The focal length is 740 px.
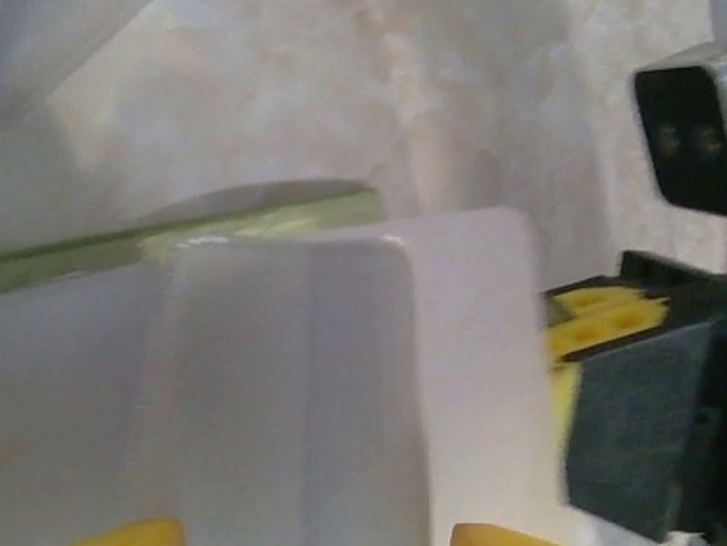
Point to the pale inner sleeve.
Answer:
(287, 377)

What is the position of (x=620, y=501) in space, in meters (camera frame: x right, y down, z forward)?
(0.063, 0.056, 0.184)

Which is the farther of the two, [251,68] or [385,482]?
[251,68]

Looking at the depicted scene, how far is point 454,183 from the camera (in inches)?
9.15

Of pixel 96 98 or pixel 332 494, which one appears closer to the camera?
pixel 332 494

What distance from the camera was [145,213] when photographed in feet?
0.45

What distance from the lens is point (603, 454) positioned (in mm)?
180

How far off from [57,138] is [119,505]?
6.6 centimetres

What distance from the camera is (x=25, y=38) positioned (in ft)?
0.33

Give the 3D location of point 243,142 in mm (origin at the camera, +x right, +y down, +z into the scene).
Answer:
(-26, -28, 159)

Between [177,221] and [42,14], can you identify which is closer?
[42,14]

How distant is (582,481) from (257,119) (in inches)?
4.51

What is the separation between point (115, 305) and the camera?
0.13 m

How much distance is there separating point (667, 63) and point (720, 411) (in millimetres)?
93

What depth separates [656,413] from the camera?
0.18 m

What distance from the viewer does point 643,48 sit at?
0.40m

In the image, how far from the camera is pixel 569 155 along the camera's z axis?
31.0cm

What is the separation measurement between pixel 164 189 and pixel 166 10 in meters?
0.04
